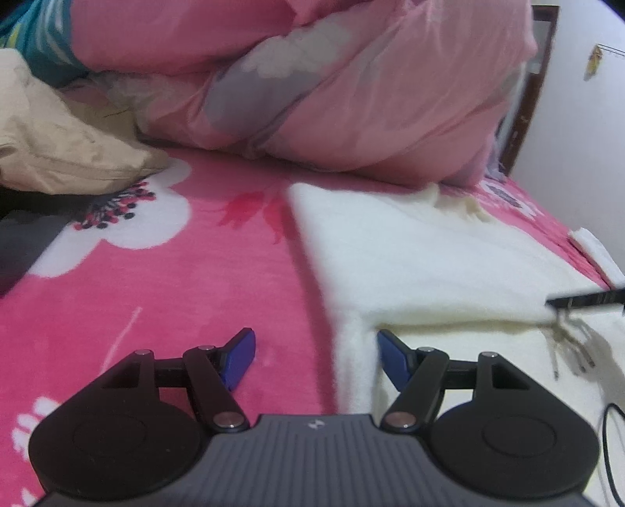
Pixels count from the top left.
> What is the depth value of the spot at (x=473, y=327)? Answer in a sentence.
I'd estimate 19 centimetres.
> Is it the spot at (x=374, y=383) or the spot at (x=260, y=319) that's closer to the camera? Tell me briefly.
Closer: the spot at (x=374, y=383)
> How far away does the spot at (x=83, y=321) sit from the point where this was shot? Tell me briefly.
13 centimetres, roughly.
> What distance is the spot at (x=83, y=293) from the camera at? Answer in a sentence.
I'd say 15 centimetres.
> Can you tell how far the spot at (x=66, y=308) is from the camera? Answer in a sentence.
That's 14 centimetres.
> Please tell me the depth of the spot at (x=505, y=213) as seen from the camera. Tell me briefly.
Approximately 52 centimetres.
